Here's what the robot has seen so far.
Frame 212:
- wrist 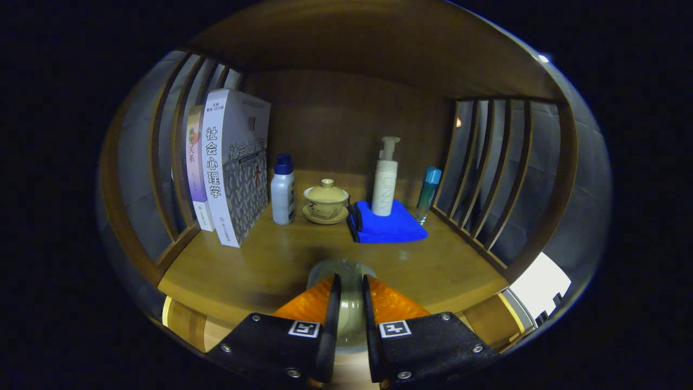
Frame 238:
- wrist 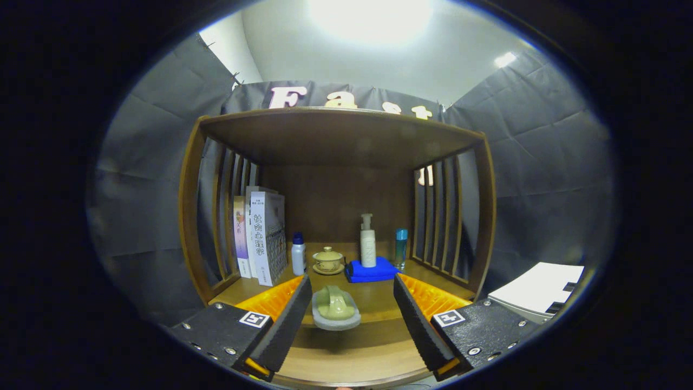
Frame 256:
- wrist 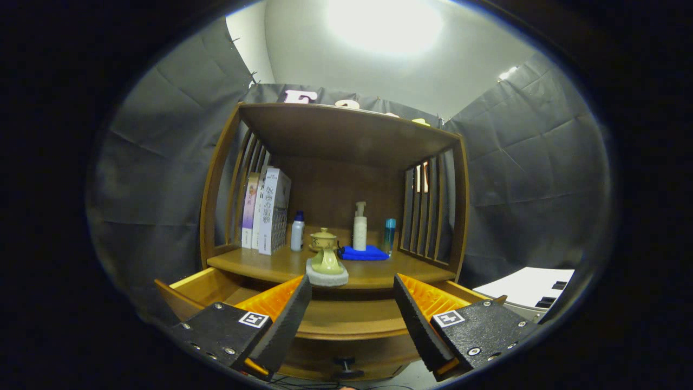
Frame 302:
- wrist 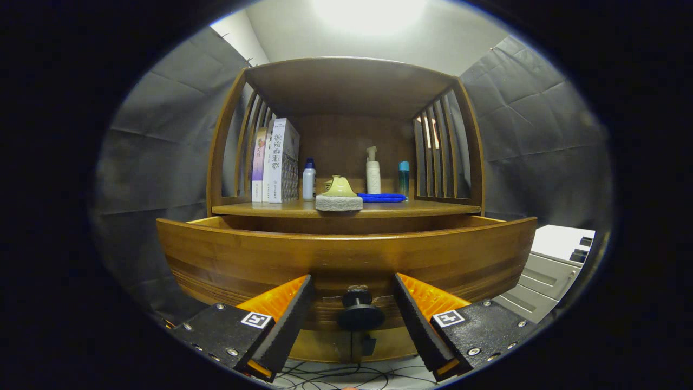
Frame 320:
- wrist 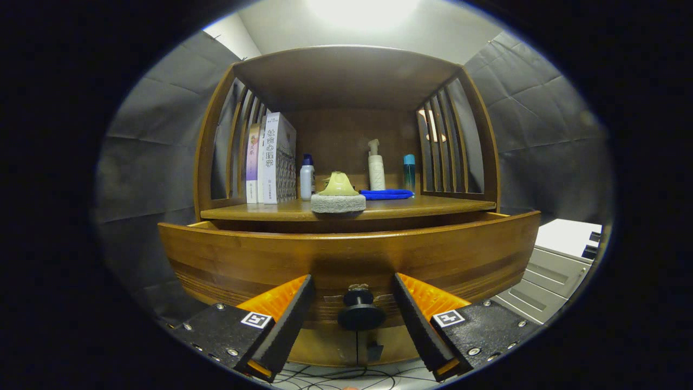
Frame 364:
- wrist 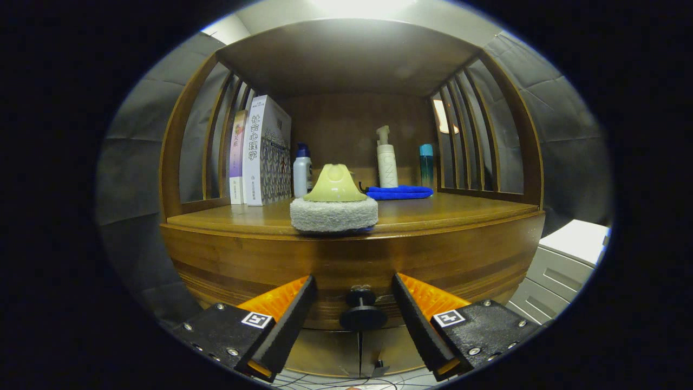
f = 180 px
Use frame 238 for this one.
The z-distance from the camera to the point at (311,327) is 20.9 centimetres.
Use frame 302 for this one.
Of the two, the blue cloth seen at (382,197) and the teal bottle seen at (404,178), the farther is the teal bottle.
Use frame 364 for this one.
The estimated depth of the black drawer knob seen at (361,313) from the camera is 10.3 centimetres.
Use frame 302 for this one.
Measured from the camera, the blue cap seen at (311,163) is 47.9 centimetres away.
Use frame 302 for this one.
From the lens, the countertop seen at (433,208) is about 28.9 centimetres away.
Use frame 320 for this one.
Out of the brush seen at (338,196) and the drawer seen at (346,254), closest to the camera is the drawer.
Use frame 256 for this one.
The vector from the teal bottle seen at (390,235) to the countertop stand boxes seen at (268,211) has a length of 37.4 centimetres.
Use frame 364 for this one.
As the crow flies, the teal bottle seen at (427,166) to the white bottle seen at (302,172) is 28.4 centimetres.
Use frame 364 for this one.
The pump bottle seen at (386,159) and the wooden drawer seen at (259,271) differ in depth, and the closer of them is the wooden drawer.
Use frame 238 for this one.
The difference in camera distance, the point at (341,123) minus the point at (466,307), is 20.8 centimetres.
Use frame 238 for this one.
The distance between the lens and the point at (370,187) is 57.4 centimetres.
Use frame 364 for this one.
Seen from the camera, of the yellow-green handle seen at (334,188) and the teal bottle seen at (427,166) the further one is the teal bottle.
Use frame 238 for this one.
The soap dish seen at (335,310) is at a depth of 21.3 centimetres.
